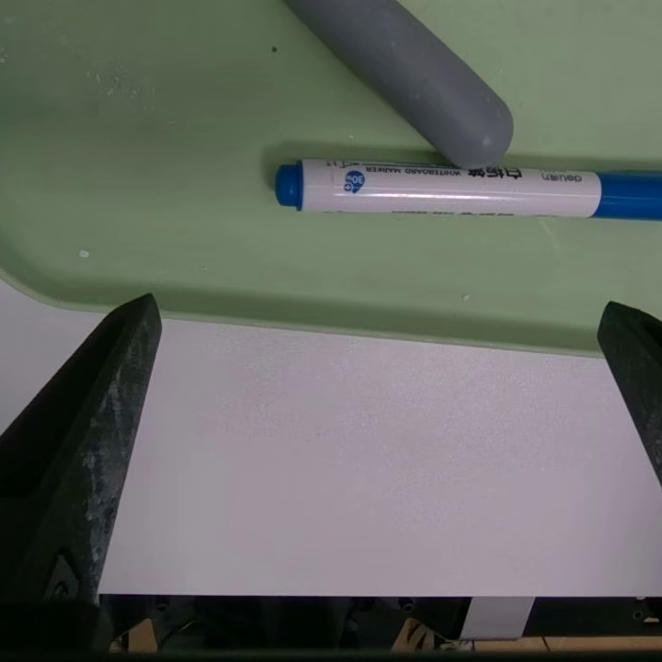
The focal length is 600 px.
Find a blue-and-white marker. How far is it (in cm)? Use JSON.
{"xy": [443, 188], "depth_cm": 18.8}
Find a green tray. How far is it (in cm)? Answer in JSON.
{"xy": [113, 139], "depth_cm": 18.2}
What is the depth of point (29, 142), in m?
0.179
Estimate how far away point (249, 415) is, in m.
0.232
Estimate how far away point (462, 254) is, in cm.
21.5
